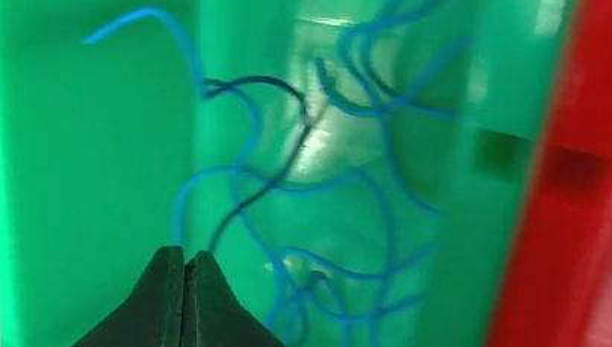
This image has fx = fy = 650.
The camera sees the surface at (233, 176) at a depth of 20.9 cm.
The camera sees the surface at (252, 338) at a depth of 9.1 cm.
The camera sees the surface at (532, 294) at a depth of 9.3 cm.
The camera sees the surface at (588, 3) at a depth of 8.0 cm.
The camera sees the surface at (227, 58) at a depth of 19.6 cm.
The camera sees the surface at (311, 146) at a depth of 19.2 cm.
